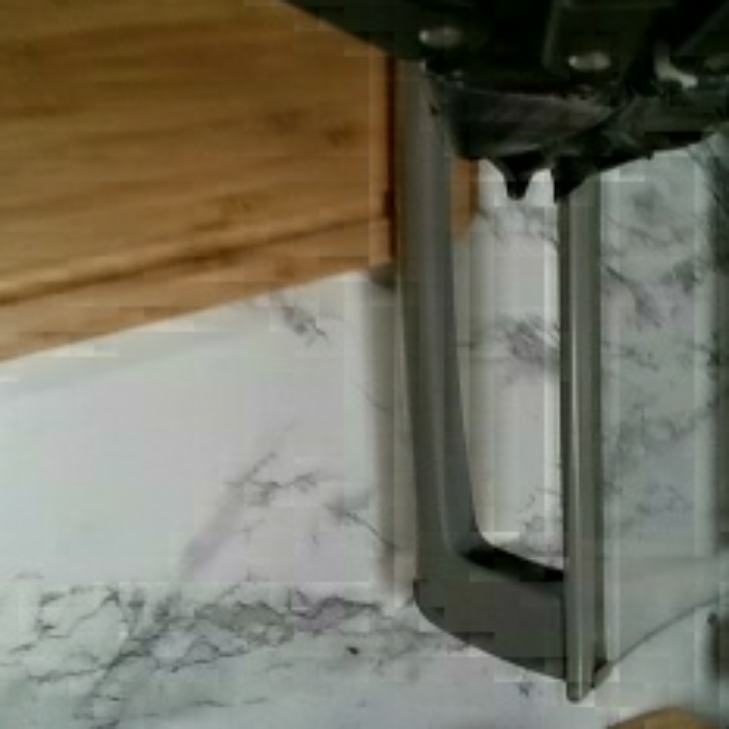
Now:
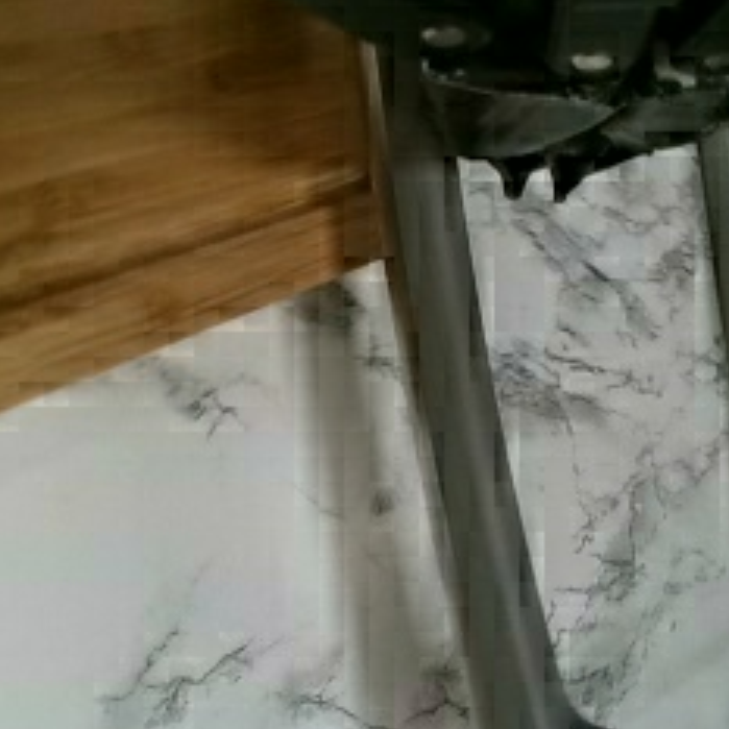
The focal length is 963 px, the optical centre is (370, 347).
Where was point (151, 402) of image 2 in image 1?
[275, 320]
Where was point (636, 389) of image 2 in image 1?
[636, 361]
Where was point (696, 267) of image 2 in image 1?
[703, 277]
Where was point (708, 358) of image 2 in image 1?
[704, 347]
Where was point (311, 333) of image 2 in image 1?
[378, 291]
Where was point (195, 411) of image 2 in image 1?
[300, 330]
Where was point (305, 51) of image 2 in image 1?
[392, 120]
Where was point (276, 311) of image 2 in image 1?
[357, 275]
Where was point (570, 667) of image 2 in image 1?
[540, 543]
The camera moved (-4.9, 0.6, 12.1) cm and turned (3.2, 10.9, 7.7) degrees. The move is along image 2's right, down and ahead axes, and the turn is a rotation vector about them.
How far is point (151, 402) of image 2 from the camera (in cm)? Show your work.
Match in image 1: (275, 320)
Lens distortion: small
Corrected for the turn = (275, 320) rotated by (-3.2, -10.9, -7.7) degrees = (85, 400)
Parallax in x = 85 - 151 = -66 px
Pixels from centre = 85 - 370 = -285 px
Depth = (focal length * move right - pixels from centre * move ahead) / parallax = (963 * (-4.9) - (-285) * 12.1) / (-66) = (-4718.7 - (-3448.5)) / (-66) = -1270.2 / (-66) = 19.2 cm
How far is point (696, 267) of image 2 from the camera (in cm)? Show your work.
Match in image 1: (703, 277)
Lens distortion: small
Corrected for the turn = (703, 277) rotated by (-3.2, -10.9, -7.7) degrees = (500, 303)
Parallax in x = 500 - 696 = -196 px
Pixels from centre = 500 - 370 = 130 px
Depth = (focal length * move right - pixels from centre * move ahead) / parallax = (963 * (-4.9) - 130 * 12.1) / (-196) = (-4718.7 - 1573) / (-196) = -6291.7 / (-196) = 32.1 cm
